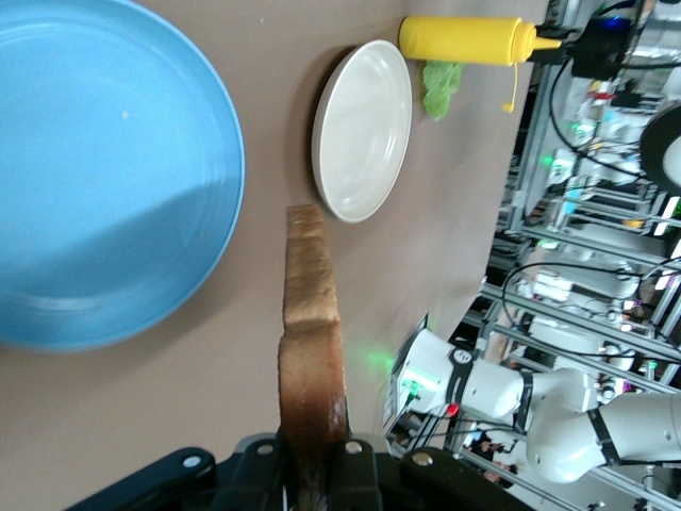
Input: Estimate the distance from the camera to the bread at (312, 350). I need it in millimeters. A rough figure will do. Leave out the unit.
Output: 120
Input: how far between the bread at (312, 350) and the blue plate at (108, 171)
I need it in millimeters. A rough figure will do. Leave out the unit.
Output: 208
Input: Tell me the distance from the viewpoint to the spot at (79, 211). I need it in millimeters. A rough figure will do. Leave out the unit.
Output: 246
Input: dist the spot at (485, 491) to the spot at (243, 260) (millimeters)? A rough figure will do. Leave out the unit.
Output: 327
